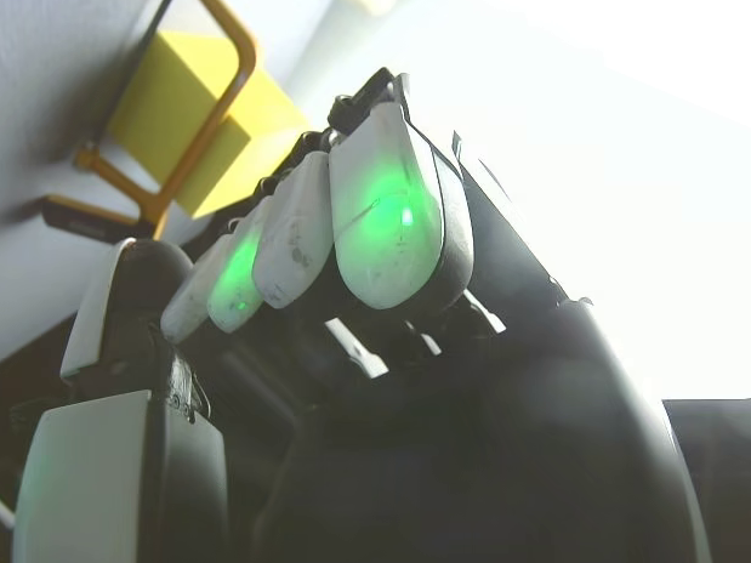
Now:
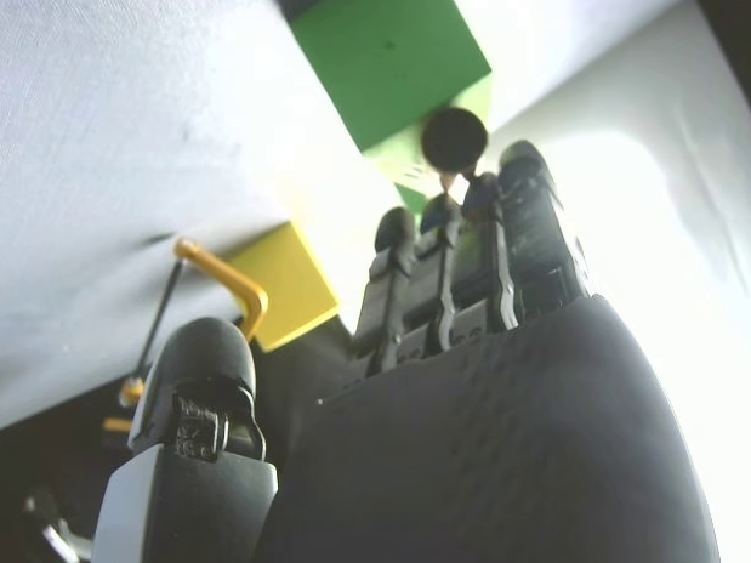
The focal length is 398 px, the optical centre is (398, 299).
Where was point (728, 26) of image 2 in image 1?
out of view
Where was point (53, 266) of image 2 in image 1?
out of view
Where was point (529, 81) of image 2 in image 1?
out of view
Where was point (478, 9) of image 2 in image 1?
out of view
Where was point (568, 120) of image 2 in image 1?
out of view
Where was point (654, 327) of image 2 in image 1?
[702, 95]
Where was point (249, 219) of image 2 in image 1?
[68, 28]
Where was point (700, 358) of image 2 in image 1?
out of view
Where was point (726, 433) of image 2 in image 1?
out of view
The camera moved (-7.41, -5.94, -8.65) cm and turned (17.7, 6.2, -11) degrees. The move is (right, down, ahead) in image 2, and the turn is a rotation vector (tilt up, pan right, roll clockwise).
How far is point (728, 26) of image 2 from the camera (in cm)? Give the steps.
Match in image 1: out of view, so can't triangulate
Depth ~ 48.6 cm
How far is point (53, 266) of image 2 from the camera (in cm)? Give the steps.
Match in image 1: out of view, so can't triangulate
Depth ~ 24.1 cm
